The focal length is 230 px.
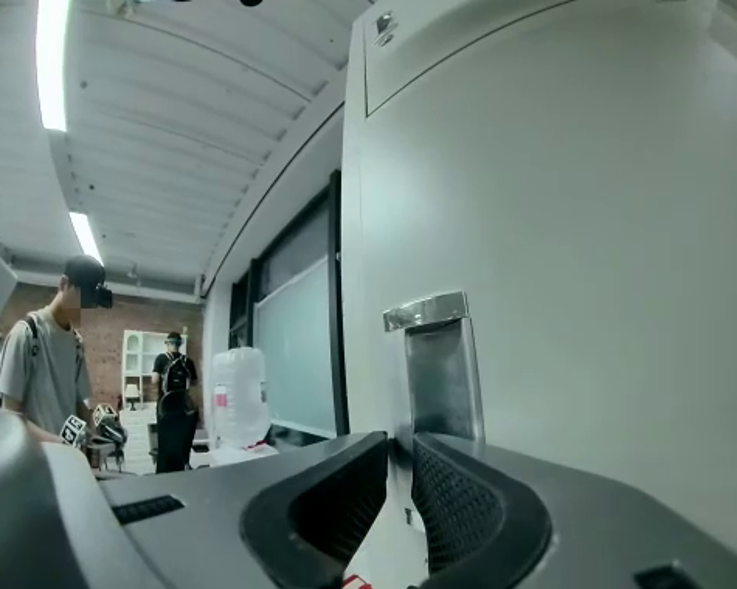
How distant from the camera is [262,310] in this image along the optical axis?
2.459 m

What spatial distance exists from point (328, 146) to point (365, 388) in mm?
1698

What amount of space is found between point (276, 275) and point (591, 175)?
248.9cm

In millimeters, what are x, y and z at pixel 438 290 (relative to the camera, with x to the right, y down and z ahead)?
(33, -2, 109)

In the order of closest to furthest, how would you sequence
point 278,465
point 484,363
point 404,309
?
point 278,465, point 484,363, point 404,309

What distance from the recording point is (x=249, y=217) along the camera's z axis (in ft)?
7.095

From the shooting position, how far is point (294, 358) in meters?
1.804

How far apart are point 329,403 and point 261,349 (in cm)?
129.4

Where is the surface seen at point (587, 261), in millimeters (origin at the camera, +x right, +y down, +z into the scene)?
(83, -15, 68)

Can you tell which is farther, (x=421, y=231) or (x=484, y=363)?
(x=421, y=231)

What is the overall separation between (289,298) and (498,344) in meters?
2.065

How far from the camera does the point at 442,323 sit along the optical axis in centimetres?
10.2

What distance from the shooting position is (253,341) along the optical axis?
2455mm

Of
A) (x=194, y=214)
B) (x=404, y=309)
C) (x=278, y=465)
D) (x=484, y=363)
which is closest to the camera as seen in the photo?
(x=278, y=465)

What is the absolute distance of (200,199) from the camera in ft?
6.884

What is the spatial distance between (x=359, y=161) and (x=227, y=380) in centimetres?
110.8

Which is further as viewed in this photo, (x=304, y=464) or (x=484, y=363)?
(x=484, y=363)

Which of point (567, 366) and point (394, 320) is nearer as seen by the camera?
point (567, 366)

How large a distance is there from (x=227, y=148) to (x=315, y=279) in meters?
1.320

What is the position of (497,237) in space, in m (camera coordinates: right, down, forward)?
(0.058, -0.027, 0.096)

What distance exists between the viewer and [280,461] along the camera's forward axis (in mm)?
70

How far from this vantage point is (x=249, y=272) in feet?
9.289

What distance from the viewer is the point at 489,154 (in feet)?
0.342
